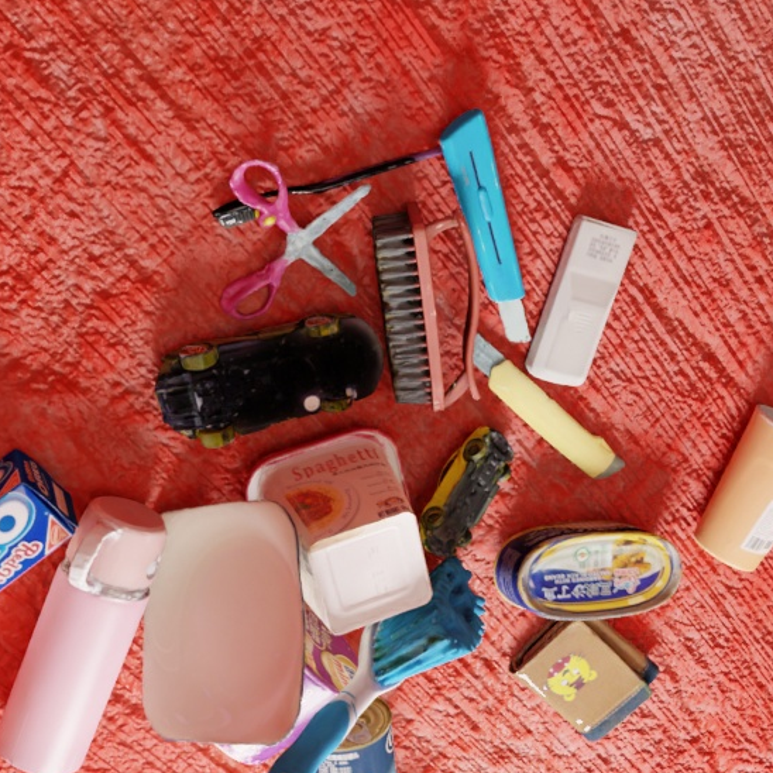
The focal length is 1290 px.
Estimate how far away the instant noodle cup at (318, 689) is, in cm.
95.7
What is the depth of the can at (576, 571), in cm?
103.3
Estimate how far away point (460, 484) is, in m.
0.959
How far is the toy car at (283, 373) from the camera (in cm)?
88.9
